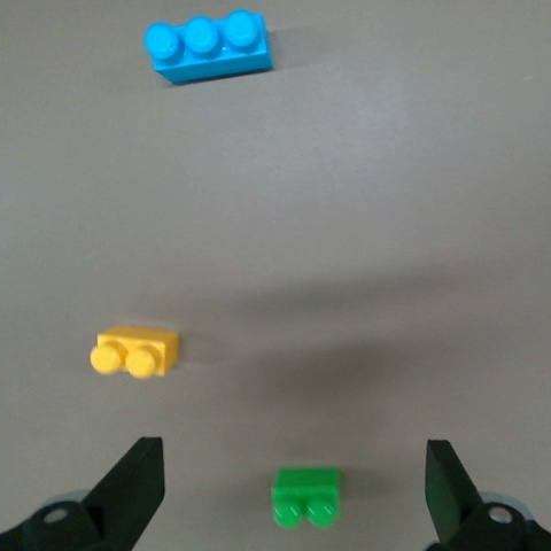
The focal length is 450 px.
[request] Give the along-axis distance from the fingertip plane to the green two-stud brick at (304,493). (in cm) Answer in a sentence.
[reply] The along-axis distance from the fingertips to the green two-stud brick at (304,493) works out to 25.0 centimetres.
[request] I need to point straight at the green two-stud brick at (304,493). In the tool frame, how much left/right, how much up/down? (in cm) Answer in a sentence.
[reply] The in-plane displacement from the gripper axis to the green two-stud brick at (304,493) amounts to 1.0 centimetres left and 16.5 centimetres down.
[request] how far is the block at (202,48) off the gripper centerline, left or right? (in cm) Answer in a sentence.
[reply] In the left-right direction, the block at (202,48) is displaced from the claw by 8.7 centimetres left.
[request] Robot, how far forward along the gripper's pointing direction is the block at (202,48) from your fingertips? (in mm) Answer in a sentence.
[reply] Along the tool axis, the block at (202,48) sits beyond the tool tip by 208 millimetres.
